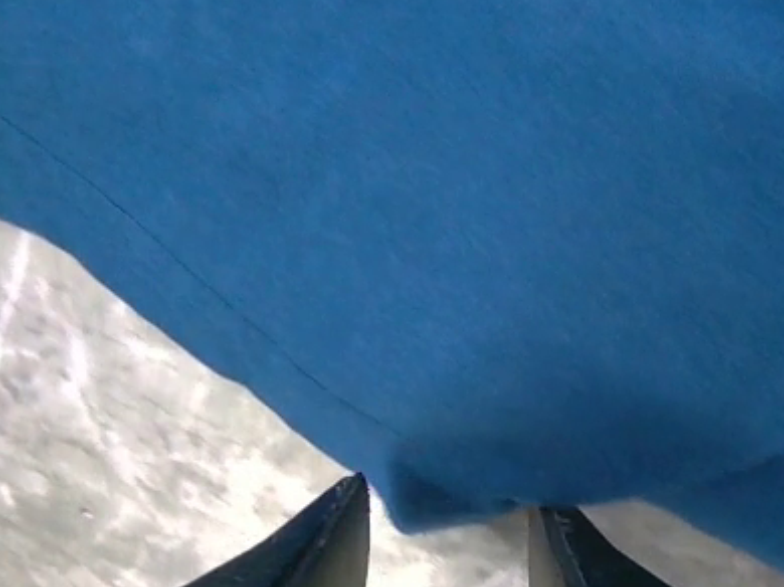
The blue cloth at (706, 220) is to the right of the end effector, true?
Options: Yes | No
Yes
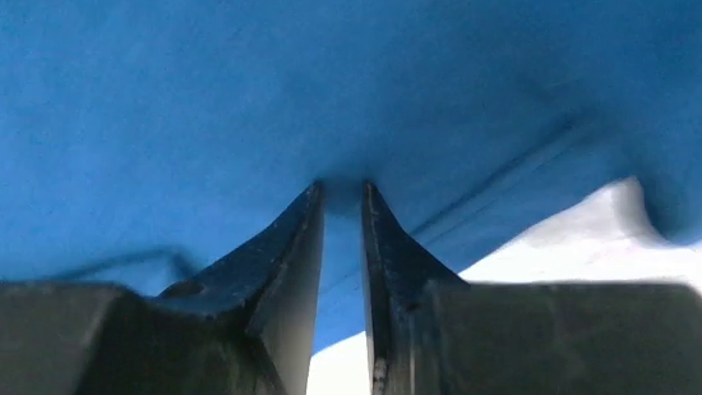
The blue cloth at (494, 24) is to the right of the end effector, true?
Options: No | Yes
Yes
